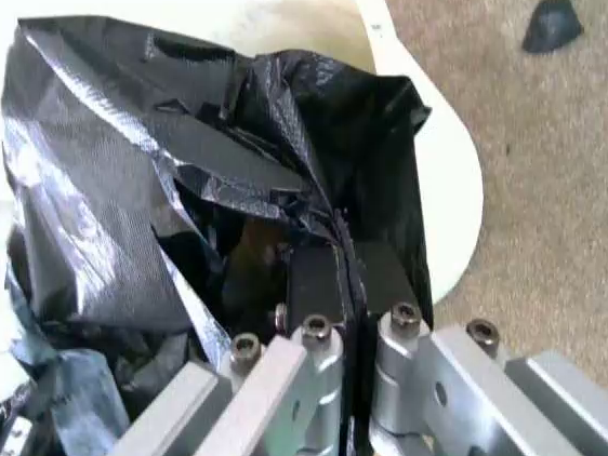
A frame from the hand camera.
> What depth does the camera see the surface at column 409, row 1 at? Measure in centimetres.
Looks like 44 cm.
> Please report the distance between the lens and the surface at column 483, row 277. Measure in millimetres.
That's 379 mm.
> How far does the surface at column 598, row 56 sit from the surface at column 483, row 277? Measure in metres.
Just about 0.18 m.
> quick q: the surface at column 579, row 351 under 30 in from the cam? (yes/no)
Yes.
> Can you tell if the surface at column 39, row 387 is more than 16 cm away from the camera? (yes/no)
Yes.
